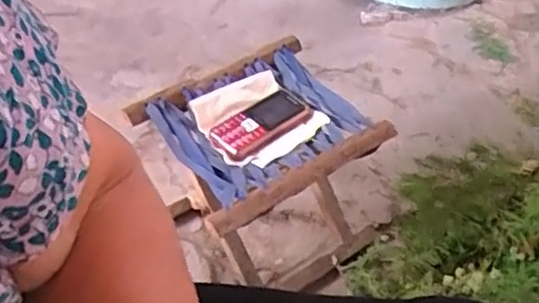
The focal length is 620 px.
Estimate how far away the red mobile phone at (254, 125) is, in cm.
76.4
